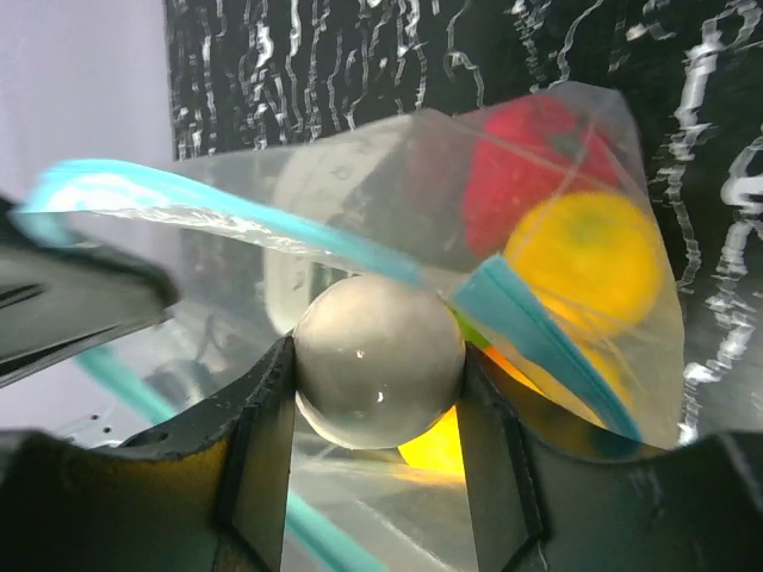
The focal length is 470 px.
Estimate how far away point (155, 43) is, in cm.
64.3
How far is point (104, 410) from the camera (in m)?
0.439
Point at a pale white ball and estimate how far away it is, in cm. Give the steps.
Pixel: (378, 358)
Edge pixels: (379, 277), (379, 449)
Size in the image = 449 - 277 = 172 px
True size ~ 4.9 cm
Depth = focal length * true size / size in the image = 470 * 4.9 / 172 = 13.4 cm
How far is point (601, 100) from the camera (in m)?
0.268
